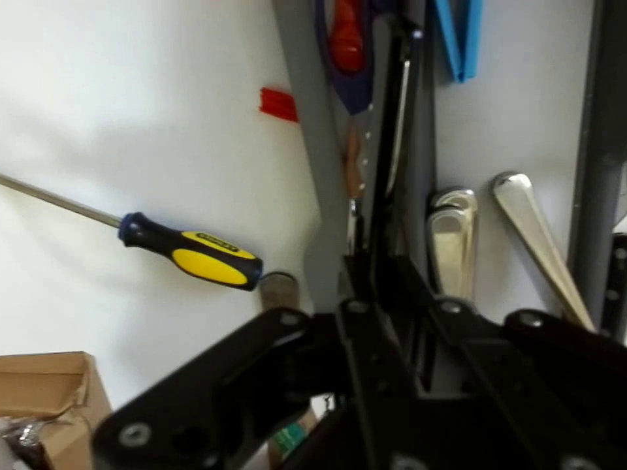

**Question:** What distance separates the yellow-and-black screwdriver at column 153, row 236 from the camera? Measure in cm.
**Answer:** about 30.0 centimeters

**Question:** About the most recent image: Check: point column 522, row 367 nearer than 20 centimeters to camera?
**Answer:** yes

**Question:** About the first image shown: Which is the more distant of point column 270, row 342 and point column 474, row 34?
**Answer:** point column 474, row 34

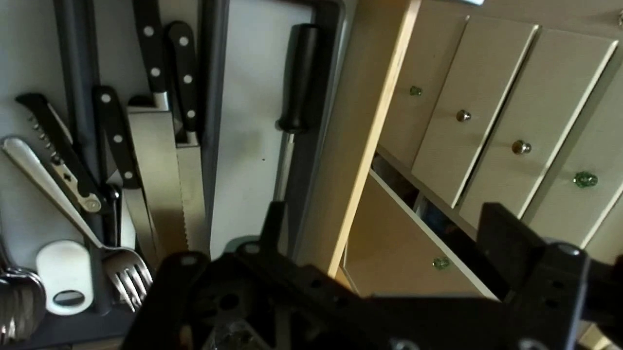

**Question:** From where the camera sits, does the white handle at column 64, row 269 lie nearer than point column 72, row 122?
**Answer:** no

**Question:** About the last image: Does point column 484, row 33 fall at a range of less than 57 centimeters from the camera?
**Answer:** no

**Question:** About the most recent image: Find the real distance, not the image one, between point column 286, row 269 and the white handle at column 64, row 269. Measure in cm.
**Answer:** about 40.3 centimeters

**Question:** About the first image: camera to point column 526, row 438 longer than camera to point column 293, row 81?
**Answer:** no

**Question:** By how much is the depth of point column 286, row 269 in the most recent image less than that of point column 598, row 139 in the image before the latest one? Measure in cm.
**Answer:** 17.5 centimeters

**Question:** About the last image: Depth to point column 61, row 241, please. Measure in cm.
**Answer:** about 37.9 centimeters

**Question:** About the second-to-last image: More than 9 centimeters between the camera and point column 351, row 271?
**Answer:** yes

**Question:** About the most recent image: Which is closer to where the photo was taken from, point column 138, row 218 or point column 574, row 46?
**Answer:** point column 138, row 218

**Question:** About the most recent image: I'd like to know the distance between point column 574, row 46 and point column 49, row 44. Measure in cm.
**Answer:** about 81.0 centimeters

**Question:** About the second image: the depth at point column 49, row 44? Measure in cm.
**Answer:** about 29.6 centimeters

